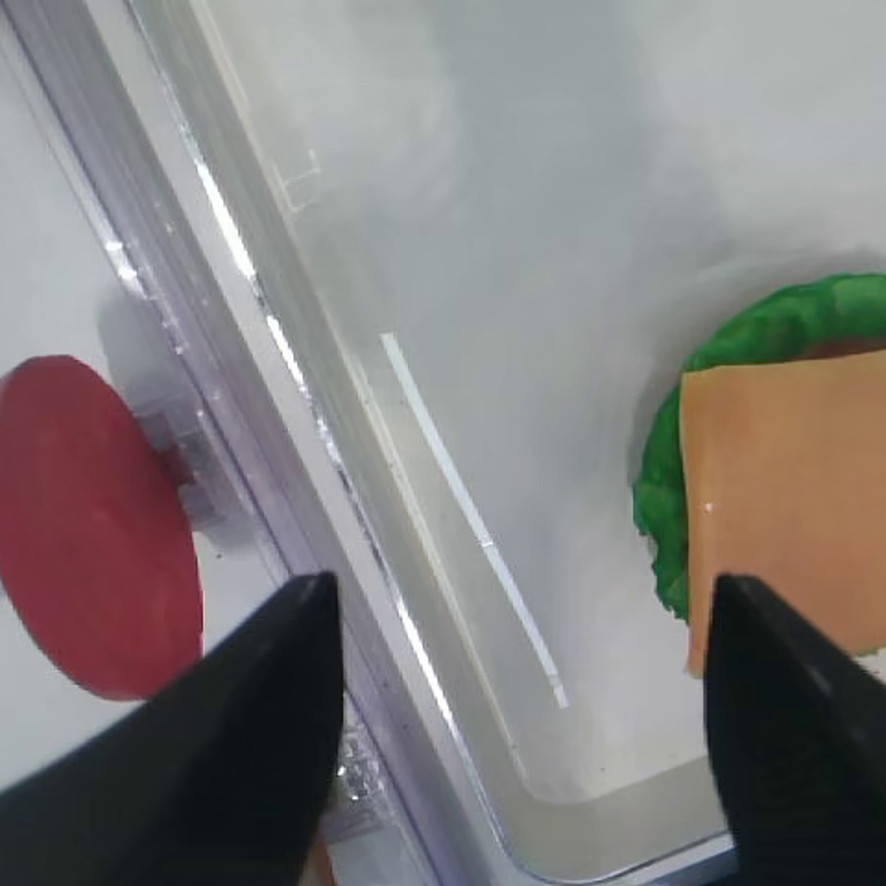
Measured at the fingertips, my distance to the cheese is thirteen centimetres.
